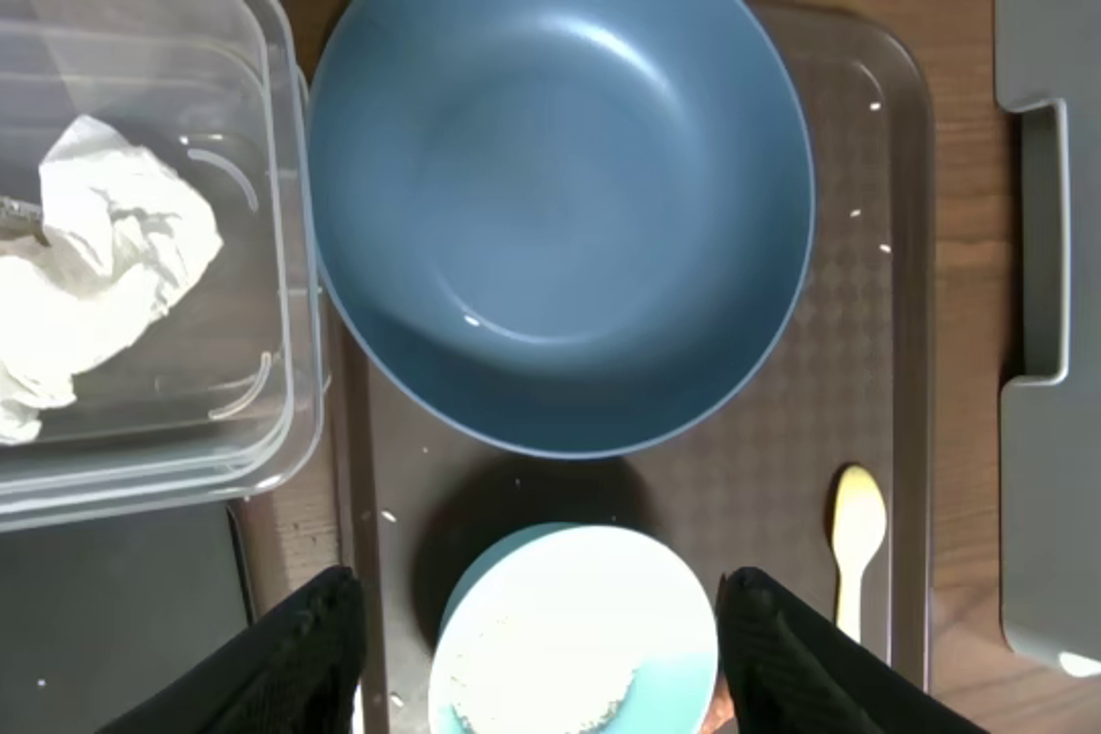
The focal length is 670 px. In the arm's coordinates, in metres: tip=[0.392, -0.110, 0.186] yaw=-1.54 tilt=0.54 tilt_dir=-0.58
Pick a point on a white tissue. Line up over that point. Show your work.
White tissue: pixel (11, 312)
Going straight down, the gripper lands at: (390, 439)
Error right in the image ≈ -0.112 m
Error up in the image ≈ 0.046 m
Image right, in the arm's axes = (cos(yaw), sin(yaw)) = (cos(-1.54), sin(-1.54)) = (0.031, -1.000)
Image up, in the arm's axes = (-sin(yaw), cos(yaw)) = (1.000, 0.031)
Move = error right × image right + error up × image up = -0.112 × (0.031, -1.000) + 0.046 × (1.000, 0.031) = (0.043, 0.113) m
Goal = tip + move = (0.392, -0.110) + (0.043, 0.113) = (0.435, 0.003) m
Length of the move = √(0.043² + 0.113²) = 0.121 m
Lined up to begin with (within 0.02 m)? 0.121 ≥ 0.02, so no
